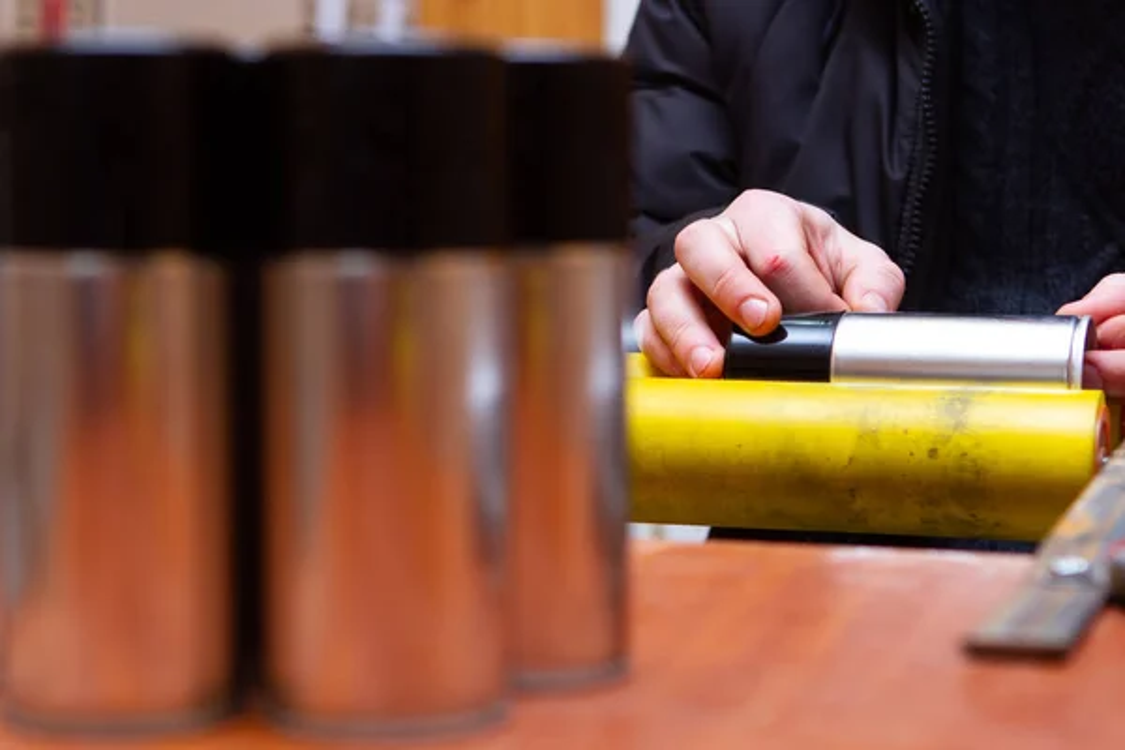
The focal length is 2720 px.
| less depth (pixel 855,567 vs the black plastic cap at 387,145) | the black plastic cap at 387,145 |
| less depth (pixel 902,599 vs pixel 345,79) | pixel 345,79 |
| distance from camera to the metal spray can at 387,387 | 0.79 meters |
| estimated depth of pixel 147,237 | 0.79 meters |
